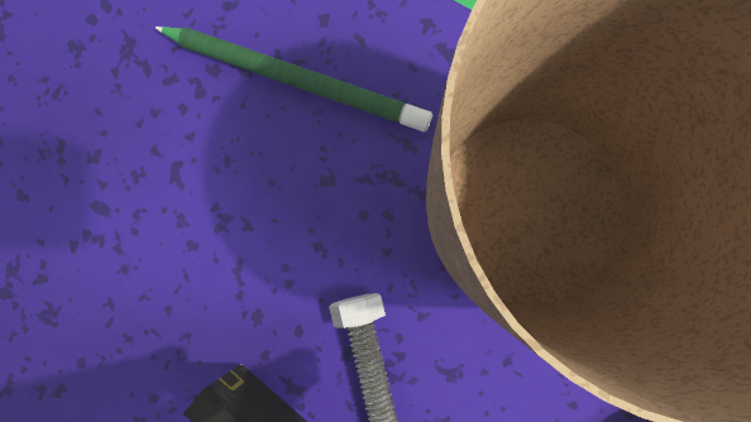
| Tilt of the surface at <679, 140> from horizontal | 87 degrees |
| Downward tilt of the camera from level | 84 degrees |
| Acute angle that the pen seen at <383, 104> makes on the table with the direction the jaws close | 21 degrees |
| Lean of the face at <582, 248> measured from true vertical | 90 degrees |
